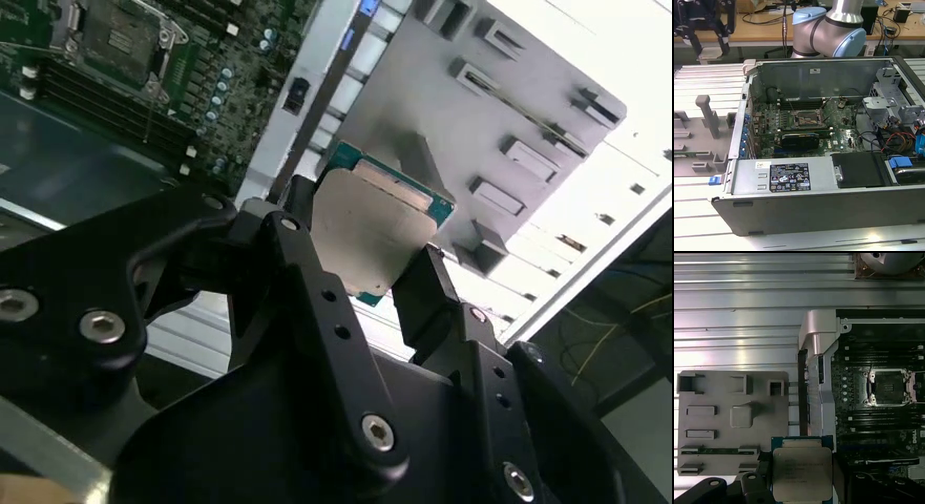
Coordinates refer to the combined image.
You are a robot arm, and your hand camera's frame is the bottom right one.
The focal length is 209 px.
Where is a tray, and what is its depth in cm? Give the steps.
Position in the image: (722, 394)
Edges: (678, 422), (790, 422)
Apparent size = 790 - 678 = 112 px
Physical size ≈ 22.2 cm
Depth = focal length * physical size / apparent size = 209 * 22.2 / 112 = 41.4 cm
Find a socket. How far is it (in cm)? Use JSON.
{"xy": [887, 387], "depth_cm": 41.2}
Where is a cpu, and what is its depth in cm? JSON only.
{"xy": [802, 473], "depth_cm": 14.8}
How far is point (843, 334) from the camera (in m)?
0.273
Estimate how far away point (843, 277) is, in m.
0.443
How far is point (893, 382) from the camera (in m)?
0.412
